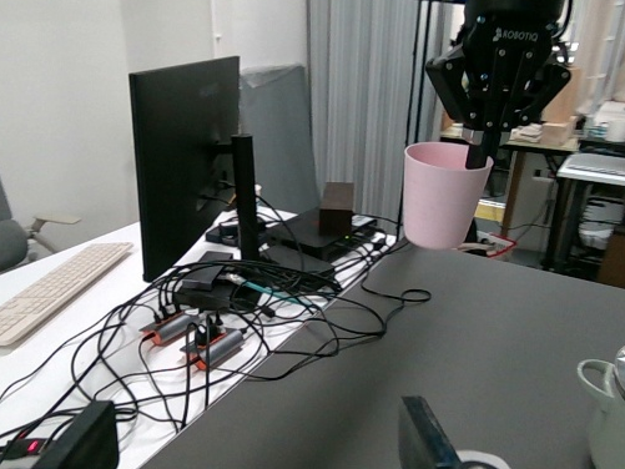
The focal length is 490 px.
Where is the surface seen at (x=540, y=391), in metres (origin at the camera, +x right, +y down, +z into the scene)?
(0.352, 0.242, 0.752)

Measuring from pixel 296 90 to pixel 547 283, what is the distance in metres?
1.768

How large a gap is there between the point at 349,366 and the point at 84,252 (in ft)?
2.456

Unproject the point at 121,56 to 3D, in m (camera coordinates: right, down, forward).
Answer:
(-0.978, -0.910, 2.440)

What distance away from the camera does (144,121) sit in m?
0.663

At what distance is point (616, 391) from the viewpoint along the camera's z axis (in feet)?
1.848

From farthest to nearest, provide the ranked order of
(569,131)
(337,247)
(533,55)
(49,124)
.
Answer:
(569,131)
(49,124)
(337,247)
(533,55)

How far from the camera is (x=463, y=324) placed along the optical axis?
36.19 inches

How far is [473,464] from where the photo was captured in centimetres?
11.6

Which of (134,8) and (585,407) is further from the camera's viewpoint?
(134,8)

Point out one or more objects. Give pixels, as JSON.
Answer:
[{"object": "cable-strewn white desk", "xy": [39, 341]}]

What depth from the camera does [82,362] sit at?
801 mm

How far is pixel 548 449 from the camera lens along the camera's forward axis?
64.5 centimetres

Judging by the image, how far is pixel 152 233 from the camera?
2.400 feet

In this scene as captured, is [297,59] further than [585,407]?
Yes

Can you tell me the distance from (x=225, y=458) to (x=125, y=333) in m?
0.369

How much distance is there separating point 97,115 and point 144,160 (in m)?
1.993

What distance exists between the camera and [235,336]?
83.7 cm
